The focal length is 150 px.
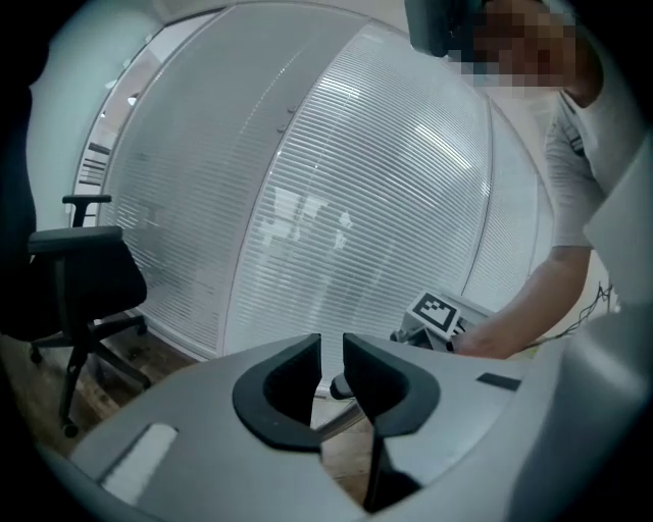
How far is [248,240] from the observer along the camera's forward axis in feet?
1.78

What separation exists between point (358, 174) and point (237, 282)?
648mm

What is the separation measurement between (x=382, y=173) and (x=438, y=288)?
2.052 feet

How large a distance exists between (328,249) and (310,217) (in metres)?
0.14

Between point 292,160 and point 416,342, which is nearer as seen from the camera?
point 416,342

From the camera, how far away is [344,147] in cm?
51.8

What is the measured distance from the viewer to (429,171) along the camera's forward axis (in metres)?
0.58

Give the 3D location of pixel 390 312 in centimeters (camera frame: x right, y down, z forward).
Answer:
(28.9, 24.6, 68.6)

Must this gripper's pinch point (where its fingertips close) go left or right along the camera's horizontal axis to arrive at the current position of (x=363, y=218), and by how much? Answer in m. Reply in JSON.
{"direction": "right", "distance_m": 0.126}

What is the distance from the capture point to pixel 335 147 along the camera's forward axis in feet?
1.69

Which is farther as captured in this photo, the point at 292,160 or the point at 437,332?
the point at 292,160

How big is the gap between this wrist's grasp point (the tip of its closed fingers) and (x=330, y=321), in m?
0.59

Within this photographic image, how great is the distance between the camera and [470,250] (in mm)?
695

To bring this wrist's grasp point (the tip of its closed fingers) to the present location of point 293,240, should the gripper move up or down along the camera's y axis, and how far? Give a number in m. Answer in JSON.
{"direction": "up", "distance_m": 0.133}

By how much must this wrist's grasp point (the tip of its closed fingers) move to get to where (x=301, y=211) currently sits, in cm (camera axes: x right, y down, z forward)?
(-11.3, -23.8, 44.0)

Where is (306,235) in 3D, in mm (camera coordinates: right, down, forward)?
(-87, -99, 570)

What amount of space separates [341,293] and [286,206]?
40.8 cm

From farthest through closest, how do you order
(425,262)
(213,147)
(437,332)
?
(425,262)
(213,147)
(437,332)

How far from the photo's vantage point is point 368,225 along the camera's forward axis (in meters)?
0.59

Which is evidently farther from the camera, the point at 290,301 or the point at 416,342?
the point at 290,301

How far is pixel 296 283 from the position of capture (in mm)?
602

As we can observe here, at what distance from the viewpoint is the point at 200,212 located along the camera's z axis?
19.41 inches

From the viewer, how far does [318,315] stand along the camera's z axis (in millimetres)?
642

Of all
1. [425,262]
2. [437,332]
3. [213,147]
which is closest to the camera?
[437,332]

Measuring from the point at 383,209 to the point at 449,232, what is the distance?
396 millimetres

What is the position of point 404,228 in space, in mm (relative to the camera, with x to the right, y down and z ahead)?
(321, -139, 616)

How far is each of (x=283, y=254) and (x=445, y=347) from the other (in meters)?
0.55
